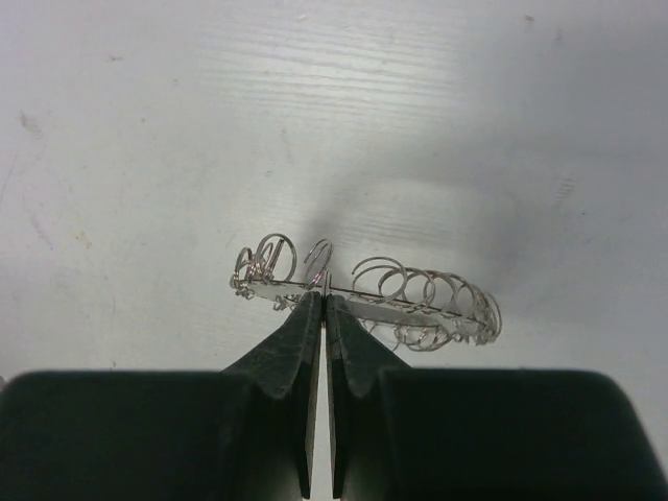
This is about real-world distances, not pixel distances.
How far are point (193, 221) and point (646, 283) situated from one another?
297 millimetres

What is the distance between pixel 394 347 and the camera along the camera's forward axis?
0.973ft

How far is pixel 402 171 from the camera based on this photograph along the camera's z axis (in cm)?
25.1

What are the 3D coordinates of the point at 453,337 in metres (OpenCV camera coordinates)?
(0.084, 0.061, 0.282)

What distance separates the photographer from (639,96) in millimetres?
204

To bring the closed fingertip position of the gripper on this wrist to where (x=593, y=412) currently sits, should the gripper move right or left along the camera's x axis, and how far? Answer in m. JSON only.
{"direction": "right", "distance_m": 0.023}

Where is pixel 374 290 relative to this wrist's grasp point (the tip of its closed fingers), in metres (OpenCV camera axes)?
(0.032, 0.010, 0.137)

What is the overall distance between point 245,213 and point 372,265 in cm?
9.6

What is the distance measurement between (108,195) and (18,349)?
0.794 feet

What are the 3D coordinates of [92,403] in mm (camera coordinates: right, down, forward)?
(-18, 12, 31)

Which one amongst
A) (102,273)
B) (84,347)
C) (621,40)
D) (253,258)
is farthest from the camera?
(84,347)

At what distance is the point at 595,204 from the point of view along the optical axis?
227 millimetres

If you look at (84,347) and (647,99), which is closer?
(647,99)

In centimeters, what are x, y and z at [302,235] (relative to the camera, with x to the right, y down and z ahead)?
(-2.1, -1.0, 28.6)

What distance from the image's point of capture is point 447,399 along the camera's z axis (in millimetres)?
32

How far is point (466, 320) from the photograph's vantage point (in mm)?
274

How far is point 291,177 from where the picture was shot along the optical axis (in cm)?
27.3

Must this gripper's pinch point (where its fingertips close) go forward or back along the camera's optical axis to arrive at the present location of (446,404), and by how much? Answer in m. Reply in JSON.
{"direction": "back", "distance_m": 0.118}

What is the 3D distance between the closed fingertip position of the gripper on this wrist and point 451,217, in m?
0.134

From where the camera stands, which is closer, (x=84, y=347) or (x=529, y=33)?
(x=529, y=33)

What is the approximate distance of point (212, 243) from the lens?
12.21 inches

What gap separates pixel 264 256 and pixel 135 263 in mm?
120

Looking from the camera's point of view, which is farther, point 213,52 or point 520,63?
point 213,52

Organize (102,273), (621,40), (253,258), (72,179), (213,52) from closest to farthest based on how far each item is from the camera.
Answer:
(621,40) → (213,52) → (253,258) → (72,179) → (102,273)

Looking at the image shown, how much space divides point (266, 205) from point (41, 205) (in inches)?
8.31

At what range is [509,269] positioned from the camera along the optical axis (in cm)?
25.4

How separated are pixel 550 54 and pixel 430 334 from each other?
7.16 inches
